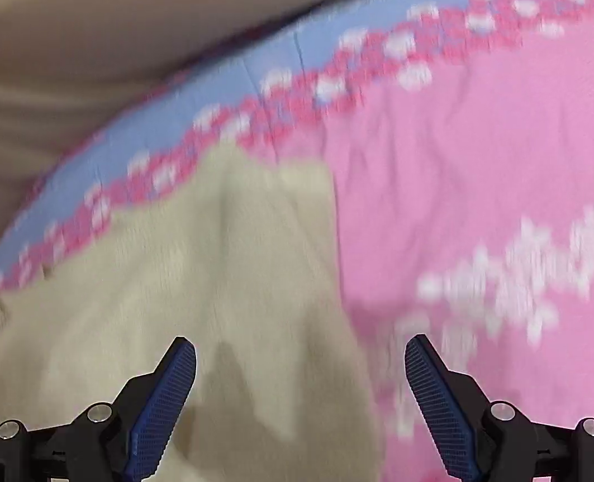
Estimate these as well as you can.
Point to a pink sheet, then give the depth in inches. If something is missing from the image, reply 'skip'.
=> (x=493, y=191), 7.7 inches
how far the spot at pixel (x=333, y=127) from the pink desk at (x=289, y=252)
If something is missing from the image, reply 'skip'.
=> skip
